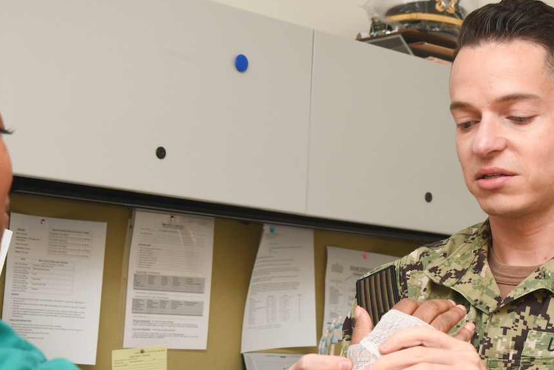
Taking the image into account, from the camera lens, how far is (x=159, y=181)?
5.51 ft

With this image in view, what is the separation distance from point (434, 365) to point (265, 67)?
103 cm

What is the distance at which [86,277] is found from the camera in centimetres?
187

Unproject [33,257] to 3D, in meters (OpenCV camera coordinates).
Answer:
(-0.52, 0.15, 1.81)

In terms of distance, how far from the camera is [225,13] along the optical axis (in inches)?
71.4

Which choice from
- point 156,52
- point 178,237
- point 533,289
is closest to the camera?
point 533,289

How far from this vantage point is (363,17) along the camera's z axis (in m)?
2.68

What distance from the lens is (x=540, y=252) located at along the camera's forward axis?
4.50ft

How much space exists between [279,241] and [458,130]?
0.86 meters

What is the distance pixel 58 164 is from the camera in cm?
155

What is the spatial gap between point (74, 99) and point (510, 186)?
0.79 meters

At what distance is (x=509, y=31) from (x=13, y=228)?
1063 millimetres

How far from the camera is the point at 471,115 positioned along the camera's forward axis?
138 centimetres

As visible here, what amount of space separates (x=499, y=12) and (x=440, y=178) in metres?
0.82

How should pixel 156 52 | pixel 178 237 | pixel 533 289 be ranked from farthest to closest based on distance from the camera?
pixel 178 237
pixel 156 52
pixel 533 289

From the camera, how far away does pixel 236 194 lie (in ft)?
5.89

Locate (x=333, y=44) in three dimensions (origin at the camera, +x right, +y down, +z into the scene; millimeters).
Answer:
(132, -327, 2013)

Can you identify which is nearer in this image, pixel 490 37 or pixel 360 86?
pixel 490 37

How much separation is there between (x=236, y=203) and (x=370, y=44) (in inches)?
24.3

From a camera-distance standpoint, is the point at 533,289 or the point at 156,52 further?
the point at 156,52

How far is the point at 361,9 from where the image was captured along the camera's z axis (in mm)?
2684

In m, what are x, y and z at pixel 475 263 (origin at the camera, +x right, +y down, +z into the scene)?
(0.33, 0.13, 1.41)

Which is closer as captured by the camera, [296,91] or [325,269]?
[296,91]
